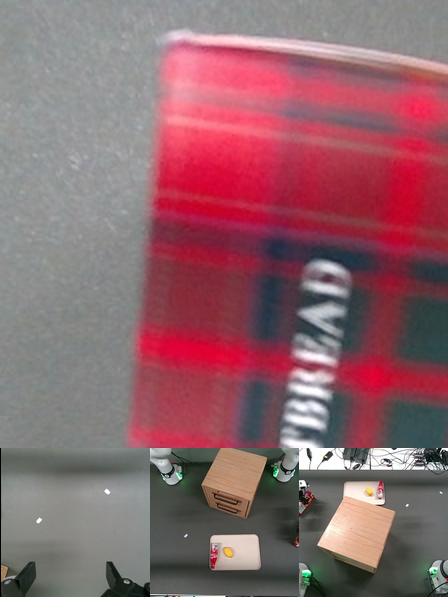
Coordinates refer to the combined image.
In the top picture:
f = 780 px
Q: Is the carton at (321,426) in excess of 21 cm from the lens?
A: no
Q: please estimate depth for point (351,310)
Use centimeters.
A: 8.7 cm
Q: I want the depth gap: how far behind point (369,118) is point (67,334)? Use centimeters.
A: 10.8 cm
Q: How much is the distance from point (386,295) to the carton at (321,426)? Use centimeters.
A: 1.7 cm
